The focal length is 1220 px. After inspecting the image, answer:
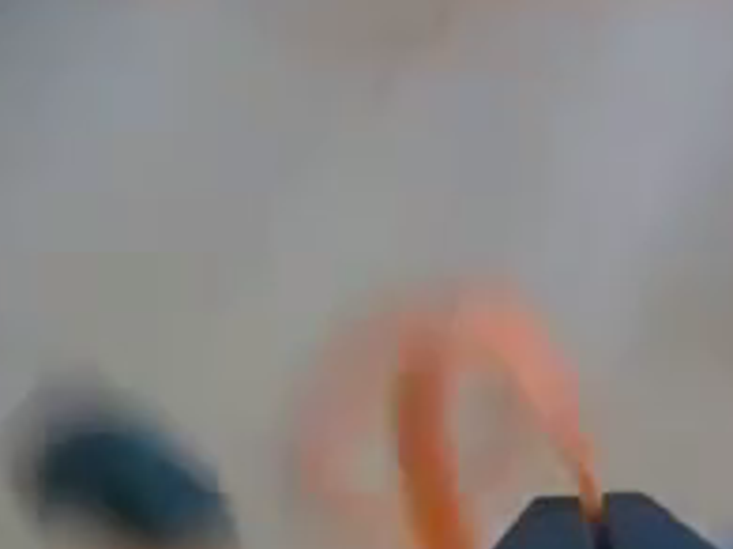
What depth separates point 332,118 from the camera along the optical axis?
0.36 metres

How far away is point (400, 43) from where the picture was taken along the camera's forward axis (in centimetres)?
37.7

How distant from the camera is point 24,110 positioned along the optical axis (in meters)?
0.39

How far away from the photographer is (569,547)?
0.297 ft

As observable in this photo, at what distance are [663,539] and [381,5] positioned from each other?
317 mm

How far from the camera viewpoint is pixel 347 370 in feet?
0.98

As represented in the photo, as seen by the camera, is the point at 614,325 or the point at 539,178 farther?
the point at 539,178

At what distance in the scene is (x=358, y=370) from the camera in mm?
299

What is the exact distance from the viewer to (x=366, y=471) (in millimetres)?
280

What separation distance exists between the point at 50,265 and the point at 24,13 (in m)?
0.12

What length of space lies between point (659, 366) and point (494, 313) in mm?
44

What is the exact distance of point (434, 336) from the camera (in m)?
0.30

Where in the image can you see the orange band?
(460, 407)

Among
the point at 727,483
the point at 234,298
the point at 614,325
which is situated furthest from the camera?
the point at 234,298

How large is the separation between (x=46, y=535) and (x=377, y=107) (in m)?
0.15

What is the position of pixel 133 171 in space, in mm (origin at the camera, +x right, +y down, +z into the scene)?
(-66, -29, 361)

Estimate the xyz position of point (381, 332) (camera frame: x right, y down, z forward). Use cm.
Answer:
(0.4, 1.5, 30.6)
